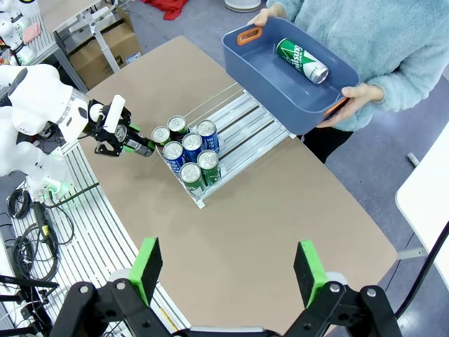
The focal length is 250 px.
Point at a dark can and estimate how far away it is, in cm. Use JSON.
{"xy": [192, 140], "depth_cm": 63.3}
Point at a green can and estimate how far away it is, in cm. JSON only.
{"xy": [208, 158], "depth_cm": 61.2}
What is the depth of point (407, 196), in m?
0.694
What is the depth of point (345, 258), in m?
0.638
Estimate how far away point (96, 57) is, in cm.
169.9
